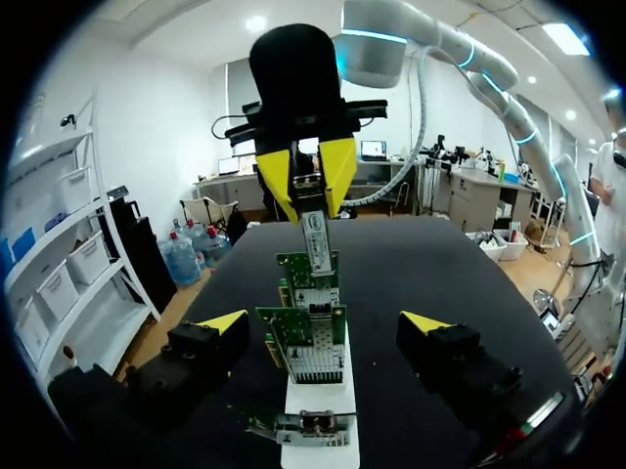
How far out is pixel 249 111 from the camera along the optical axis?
16.3cm

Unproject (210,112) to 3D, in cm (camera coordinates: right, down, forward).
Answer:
(-172.9, -195.4, 239.4)

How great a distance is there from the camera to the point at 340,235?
56.4cm

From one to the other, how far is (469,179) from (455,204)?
13.79 inches

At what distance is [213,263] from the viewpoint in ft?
4.778

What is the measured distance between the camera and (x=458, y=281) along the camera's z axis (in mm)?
349

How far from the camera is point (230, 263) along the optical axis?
1.552 feet

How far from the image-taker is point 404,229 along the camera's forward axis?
574 millimetres

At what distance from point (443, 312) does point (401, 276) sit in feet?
0.395

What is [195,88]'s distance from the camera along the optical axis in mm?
1880

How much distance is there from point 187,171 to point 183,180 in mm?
150

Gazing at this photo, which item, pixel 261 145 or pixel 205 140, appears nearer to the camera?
pixel 261 145

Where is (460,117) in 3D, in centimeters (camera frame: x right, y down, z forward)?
(208.7, -184.4, 219.6)

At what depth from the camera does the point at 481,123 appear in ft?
7.022

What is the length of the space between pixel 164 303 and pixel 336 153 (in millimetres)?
1834

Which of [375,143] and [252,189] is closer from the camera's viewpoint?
[375,143]

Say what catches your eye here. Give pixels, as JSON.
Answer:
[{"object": "slim silvery optical module", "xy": [315, 232]}]

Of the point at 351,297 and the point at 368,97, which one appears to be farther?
the point at 368,97
